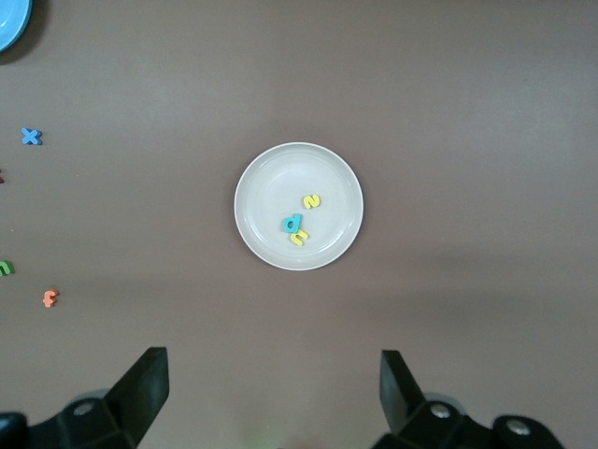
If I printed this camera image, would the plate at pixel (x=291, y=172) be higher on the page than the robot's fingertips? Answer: Yes.
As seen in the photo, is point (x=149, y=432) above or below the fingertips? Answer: Below.
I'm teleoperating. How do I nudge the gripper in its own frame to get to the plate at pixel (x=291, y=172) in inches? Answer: Right 0.0 inches, then up 3.8 inches, then forward 16.3 inches.
